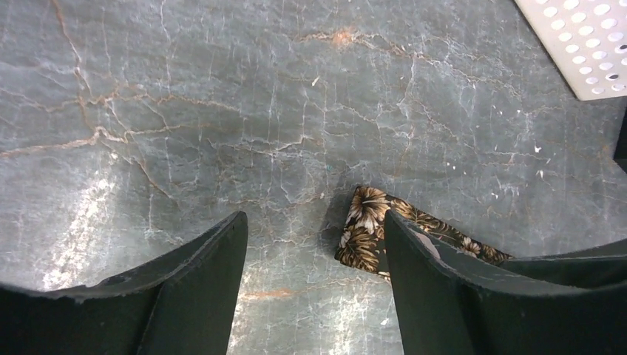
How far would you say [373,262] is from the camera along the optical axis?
0.183m

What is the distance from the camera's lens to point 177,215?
0.167 metres

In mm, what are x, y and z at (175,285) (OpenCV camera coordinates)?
(-33, 25, 73)

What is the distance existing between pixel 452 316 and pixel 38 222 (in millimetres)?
171

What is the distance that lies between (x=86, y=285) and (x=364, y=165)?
0.169 metres

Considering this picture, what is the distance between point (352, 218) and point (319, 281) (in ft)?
0.159

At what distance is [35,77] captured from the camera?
14.0 cm

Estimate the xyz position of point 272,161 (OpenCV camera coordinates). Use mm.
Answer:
(-27, -10, 190)

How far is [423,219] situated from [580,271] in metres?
0.090

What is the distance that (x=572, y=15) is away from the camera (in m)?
0.268

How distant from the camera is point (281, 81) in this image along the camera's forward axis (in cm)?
19.1

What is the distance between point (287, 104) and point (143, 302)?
0.493ft

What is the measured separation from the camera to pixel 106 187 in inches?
6.02

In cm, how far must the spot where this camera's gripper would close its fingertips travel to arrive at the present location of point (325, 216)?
5.8

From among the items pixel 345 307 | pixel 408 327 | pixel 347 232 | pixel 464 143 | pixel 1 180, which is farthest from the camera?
pixel 464 143

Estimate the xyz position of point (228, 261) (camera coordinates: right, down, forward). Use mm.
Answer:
(-32, 30, 114)

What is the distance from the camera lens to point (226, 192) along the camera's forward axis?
0.585 ft

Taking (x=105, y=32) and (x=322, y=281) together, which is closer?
(x=105, y=32)

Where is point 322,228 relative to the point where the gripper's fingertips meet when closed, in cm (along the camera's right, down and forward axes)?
(0.5, 1.3, 5.7)

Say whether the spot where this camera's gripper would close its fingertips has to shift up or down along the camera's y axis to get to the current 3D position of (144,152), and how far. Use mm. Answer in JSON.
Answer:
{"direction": "up", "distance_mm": 32}

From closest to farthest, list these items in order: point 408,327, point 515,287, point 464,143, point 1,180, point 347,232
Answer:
point 515,287 → point 408,327 → point 1,180 → point 347,232 → point 464,143

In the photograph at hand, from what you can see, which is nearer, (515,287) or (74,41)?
(515,287)

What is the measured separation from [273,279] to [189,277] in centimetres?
11.6

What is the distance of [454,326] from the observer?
7.2 centimetres

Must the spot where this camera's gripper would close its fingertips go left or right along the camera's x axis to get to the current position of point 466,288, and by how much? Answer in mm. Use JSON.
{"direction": "right", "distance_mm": 33}

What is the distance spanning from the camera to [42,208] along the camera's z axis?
0.142 meters

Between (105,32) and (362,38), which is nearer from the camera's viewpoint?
(105,32)
